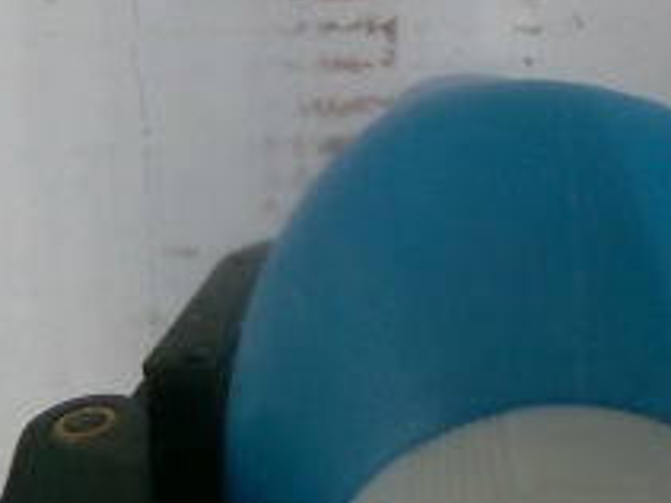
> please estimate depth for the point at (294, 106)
0.207 meters from the camera.
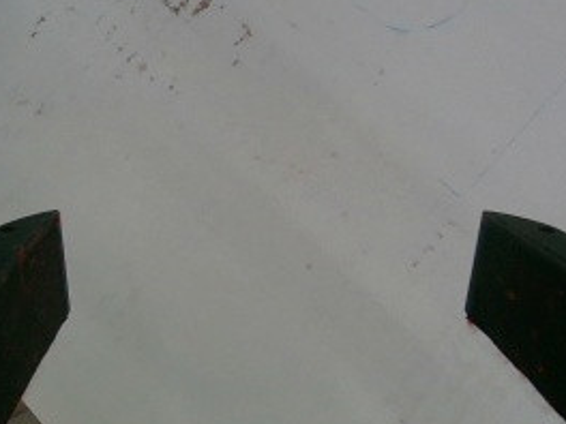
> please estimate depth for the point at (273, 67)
0.265 meters from the camera.
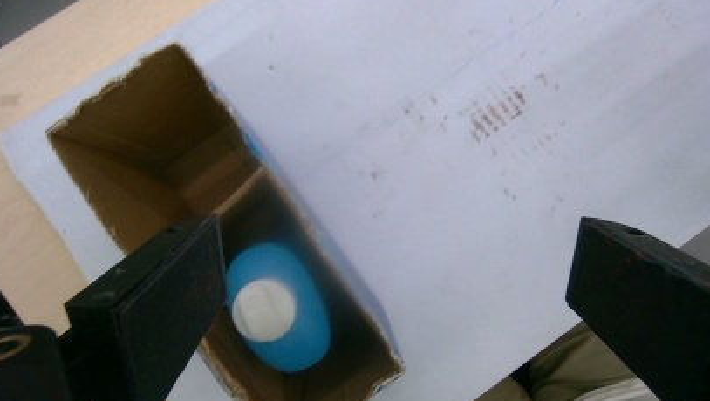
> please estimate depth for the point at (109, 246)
0.382 meters from the camera.
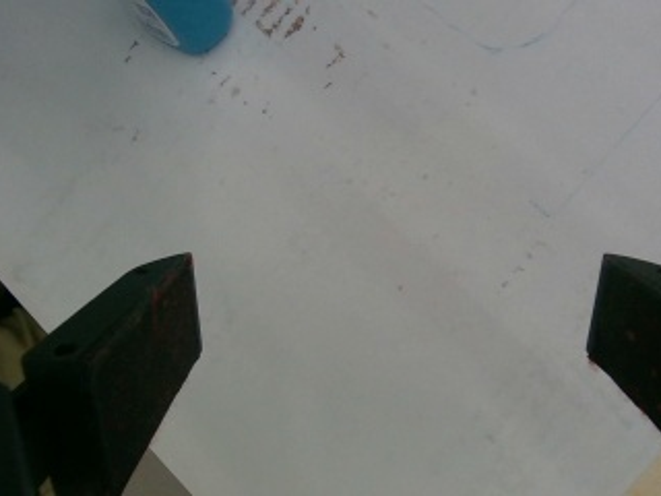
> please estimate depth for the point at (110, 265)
0.339 meters from the camera.
